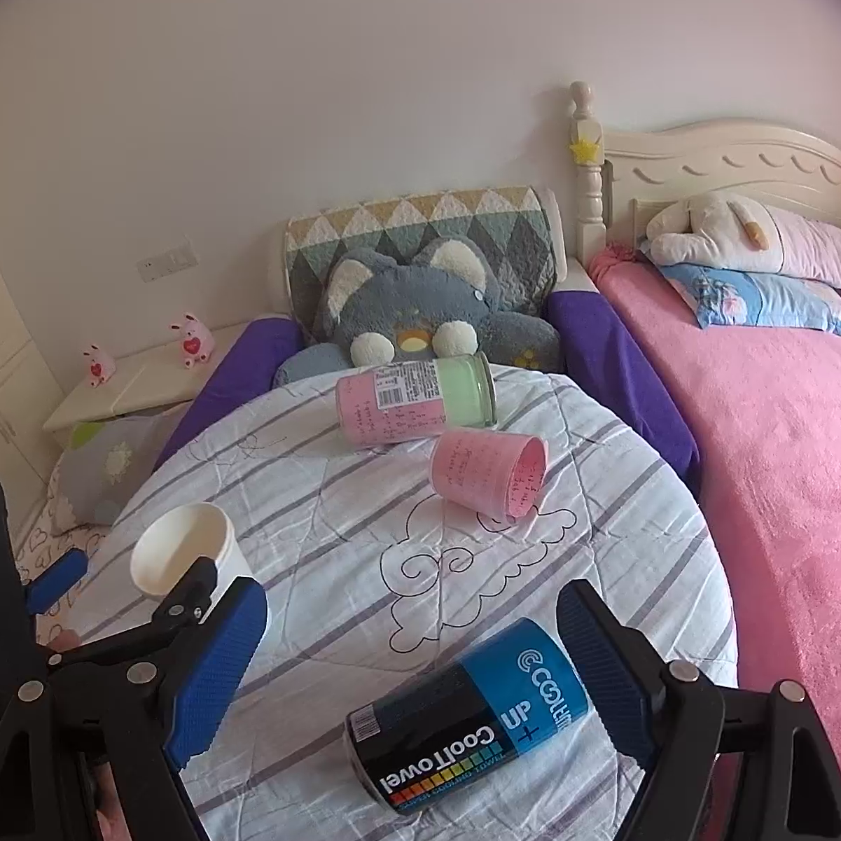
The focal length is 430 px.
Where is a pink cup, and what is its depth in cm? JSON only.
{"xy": [493, 473], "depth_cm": 28.7}
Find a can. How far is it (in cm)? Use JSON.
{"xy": [454, 723], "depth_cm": 16.9}
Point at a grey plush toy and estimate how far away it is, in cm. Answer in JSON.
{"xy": [384, 312], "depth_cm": 89.6}
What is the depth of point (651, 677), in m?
0.07
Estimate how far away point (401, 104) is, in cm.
82.8
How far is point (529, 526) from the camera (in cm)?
31.0
